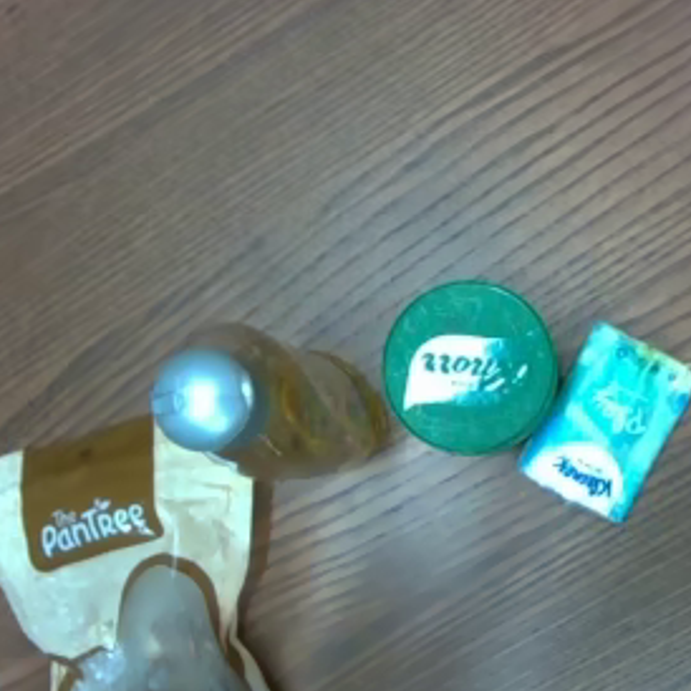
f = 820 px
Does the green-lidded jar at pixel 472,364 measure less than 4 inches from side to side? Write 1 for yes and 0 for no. 1
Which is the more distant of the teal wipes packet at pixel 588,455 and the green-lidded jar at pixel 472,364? The teal wipes packet is farther.
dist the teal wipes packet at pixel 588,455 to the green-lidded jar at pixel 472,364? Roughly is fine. It's about 8 centimeters.
